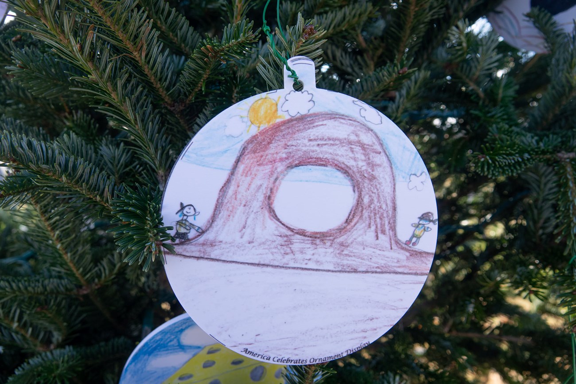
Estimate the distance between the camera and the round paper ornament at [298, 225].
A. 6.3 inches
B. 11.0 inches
B.
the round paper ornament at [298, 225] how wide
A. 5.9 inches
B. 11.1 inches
A.
